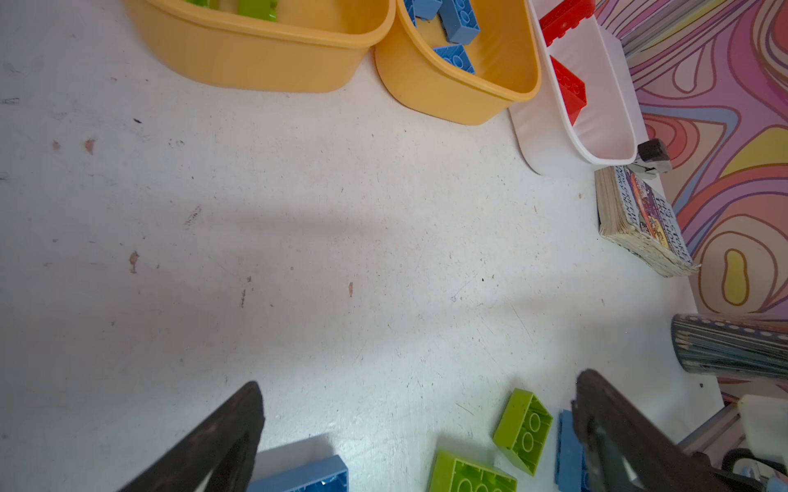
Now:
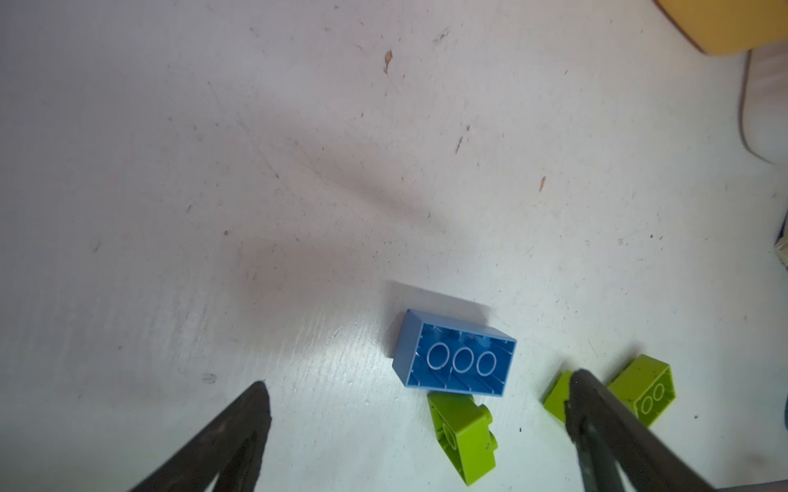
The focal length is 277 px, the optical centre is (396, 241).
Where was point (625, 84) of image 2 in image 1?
[405, 174]
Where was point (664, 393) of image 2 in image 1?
[541, 420]
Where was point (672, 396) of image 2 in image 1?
[549, 418]
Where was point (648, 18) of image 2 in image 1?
[407, 119]
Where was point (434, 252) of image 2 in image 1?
hidden
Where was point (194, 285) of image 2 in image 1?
out of view
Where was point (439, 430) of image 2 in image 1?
out of view
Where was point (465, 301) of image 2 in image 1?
[299, 441]
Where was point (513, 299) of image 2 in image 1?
[356, 410]
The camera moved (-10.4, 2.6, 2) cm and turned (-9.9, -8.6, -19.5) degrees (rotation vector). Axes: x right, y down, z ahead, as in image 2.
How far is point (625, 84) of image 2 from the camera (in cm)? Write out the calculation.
Same point in image 1: (405, 174)
Lens distortion: small, but non-square pixels can throw off triangulation
Estimated depth ≈ 20.7 cm
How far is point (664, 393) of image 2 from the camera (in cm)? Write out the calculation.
Same point in image 1: (541, 420)
Lens distortion: small, but non-square pixels can throw off triangulation
Estimated depth ≈ 22.5 cm
